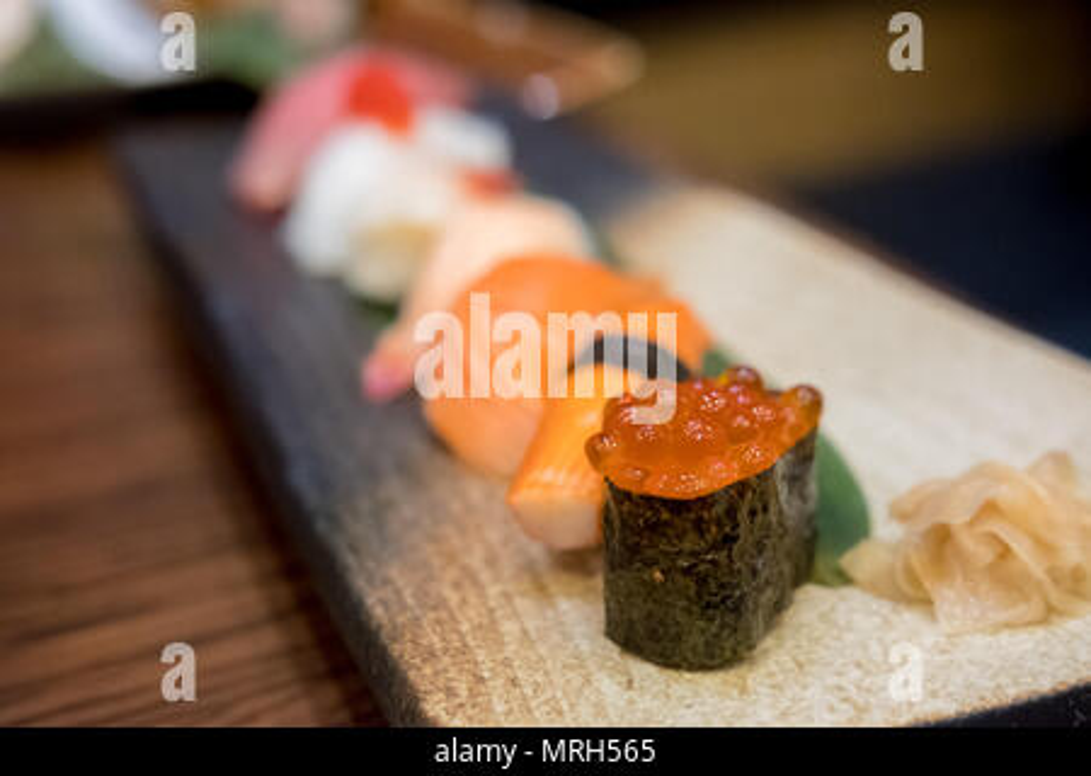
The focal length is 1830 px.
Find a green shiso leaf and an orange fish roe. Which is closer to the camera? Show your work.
Green shiso leaf: at (830, 503), depth: about 33.0 cm
Orange fish roe: at (704, 435), depth: about 28.6 cm
Depths: 28.6 < 33.0
Answer: orange fish roe
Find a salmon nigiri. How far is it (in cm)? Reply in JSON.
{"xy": [539, 297], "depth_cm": 35.8}
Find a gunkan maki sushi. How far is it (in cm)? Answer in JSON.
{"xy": [706, 517], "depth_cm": 28.4}
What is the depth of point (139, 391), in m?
0.45
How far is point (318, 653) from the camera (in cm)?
33.8
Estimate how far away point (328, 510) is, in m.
0.35
